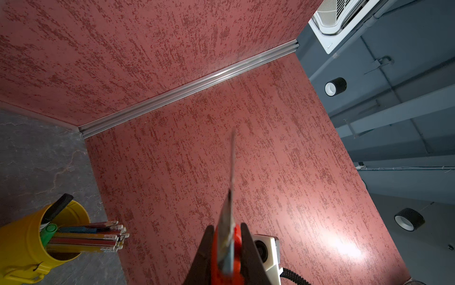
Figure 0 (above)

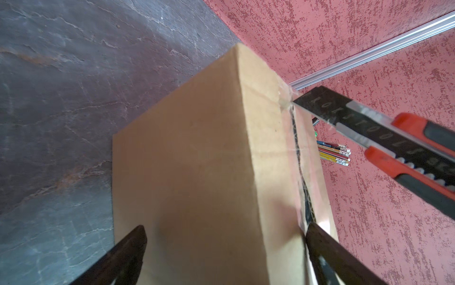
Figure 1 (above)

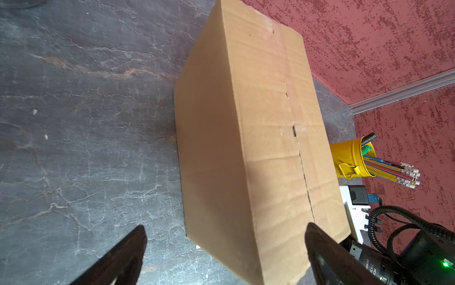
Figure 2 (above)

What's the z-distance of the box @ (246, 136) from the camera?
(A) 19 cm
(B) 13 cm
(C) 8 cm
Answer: (B) 13 cm
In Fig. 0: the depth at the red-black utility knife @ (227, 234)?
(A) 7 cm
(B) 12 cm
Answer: (A) 7 cm
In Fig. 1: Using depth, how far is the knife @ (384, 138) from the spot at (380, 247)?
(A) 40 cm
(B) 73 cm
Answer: (B) 73 cm
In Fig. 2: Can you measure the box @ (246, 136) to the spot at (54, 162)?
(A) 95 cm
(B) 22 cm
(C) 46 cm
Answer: (B) 22 cm
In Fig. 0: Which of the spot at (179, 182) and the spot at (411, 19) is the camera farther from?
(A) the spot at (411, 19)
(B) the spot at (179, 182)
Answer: (A) the spot at (411, 19)
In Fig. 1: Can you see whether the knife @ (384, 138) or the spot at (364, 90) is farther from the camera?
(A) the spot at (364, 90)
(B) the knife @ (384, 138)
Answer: (A) the spot at (364, 90)
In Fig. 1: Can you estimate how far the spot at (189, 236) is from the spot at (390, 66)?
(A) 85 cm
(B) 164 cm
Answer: (A) 85 cm
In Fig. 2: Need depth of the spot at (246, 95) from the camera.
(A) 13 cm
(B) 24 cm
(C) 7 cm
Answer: (A) 13 cm
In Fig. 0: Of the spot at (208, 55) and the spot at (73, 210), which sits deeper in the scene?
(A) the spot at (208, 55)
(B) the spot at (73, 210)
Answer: (A) the spot at (208, 55)
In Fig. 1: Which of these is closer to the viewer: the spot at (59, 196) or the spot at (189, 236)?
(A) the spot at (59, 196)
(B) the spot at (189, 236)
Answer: (B) the spot at (189, 236)
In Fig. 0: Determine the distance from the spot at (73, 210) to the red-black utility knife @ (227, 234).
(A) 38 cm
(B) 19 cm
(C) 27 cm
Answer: (A) 38 cm
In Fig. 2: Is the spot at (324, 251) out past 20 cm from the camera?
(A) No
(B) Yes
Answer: (A) No
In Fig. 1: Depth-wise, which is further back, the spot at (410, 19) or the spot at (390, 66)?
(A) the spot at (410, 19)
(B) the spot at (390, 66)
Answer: (B) the spot at (390, 66)
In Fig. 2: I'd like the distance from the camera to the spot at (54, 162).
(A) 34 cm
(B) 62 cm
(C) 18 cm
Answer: (C) 18 cm
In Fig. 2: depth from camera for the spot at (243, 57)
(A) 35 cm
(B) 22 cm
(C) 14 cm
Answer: (C) 14 cm
